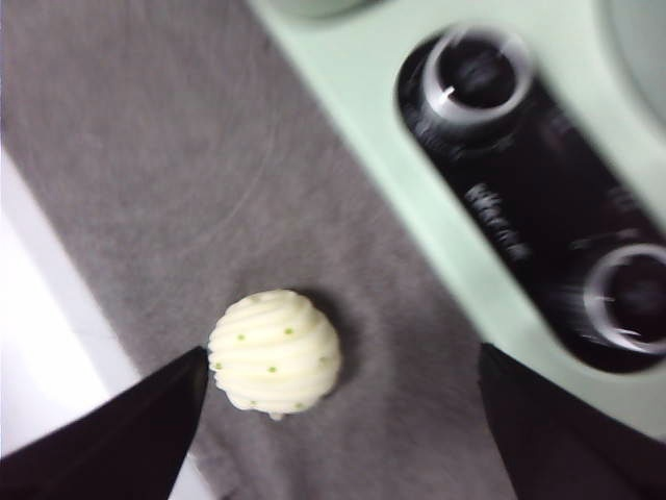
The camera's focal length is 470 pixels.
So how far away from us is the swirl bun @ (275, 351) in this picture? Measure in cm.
19.1

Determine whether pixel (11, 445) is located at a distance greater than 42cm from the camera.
No

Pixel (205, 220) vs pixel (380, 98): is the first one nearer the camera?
No

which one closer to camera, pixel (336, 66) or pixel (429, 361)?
pixel (336, 66)

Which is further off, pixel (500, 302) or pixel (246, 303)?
pixel (246, 303)

